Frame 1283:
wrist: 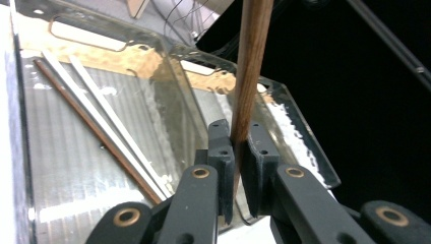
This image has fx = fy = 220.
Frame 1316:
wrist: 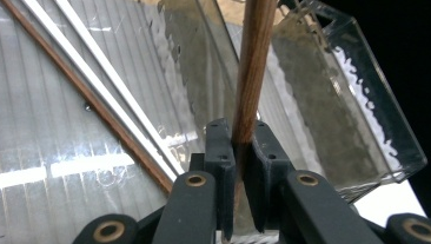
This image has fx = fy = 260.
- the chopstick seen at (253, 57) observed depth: 7cm
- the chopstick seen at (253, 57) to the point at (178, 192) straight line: 4cm
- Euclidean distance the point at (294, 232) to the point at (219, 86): 14cm
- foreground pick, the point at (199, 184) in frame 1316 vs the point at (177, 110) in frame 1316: the point at (199, 184) in frame 1316
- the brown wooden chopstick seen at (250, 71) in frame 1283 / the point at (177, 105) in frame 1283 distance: 21cm
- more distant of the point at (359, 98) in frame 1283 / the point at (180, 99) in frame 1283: the point at (359, 98) in frame 1283
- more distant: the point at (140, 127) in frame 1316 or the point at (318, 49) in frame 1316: the point at (318, 49) in frame 1316
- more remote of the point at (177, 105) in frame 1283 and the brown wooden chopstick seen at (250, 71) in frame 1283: the point at (177, 105) in frame 1283
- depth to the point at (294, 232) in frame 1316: 7cm
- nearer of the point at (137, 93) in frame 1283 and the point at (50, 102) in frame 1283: the point at (50, 102) in frame 1283
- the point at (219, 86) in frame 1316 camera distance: 19cm
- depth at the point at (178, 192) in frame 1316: 7cm
